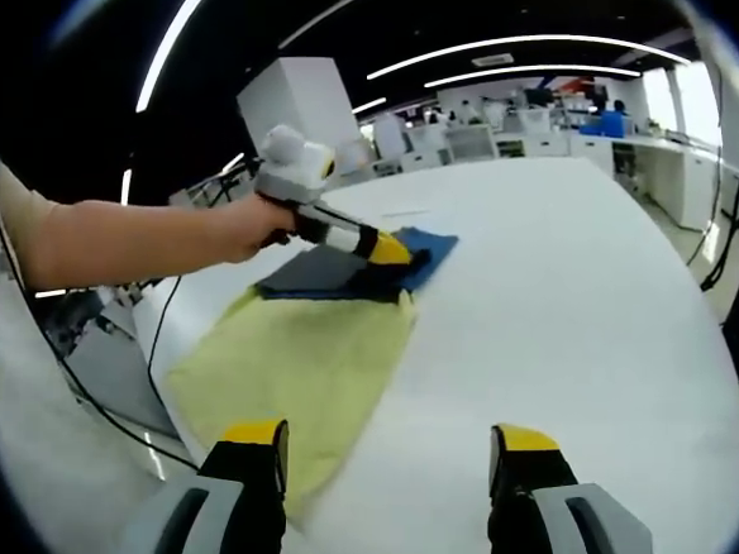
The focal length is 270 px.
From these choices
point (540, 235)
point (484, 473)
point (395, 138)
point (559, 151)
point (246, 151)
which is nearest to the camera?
point (484, 473)

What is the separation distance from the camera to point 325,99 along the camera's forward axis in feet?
9.239

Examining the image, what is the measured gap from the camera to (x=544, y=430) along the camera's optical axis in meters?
0.110

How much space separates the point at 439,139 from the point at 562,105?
439.9cm

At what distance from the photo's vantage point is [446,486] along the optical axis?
107mm

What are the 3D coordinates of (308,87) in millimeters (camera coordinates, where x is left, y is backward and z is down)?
(756, -2597, -2302)

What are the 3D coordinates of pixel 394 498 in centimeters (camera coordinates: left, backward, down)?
(-1.2, -10.9, 12.0)

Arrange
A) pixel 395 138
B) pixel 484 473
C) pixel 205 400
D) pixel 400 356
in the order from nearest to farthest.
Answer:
1. pixel 484 473
2. pixel 400 356
3. pixel 205 400
4. pixel 395 138

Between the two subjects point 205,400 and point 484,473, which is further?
point 205,400

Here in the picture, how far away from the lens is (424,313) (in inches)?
9.84

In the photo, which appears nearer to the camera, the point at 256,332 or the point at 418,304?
the point at 418,304

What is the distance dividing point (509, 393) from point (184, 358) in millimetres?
447

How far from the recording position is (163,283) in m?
1.188

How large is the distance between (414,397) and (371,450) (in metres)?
0.048

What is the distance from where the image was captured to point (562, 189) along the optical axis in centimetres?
43.2

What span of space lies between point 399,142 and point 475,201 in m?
2.213

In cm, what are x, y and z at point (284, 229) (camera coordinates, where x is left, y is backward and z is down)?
(8.8, -26.6, -5.0)

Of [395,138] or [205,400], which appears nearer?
[205,400]

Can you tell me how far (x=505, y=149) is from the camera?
1948 millimetres

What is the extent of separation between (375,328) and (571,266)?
21.9cm

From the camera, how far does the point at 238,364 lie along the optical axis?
27.8 centimetres

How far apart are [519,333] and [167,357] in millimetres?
542

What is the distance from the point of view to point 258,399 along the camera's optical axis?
21.6 cm
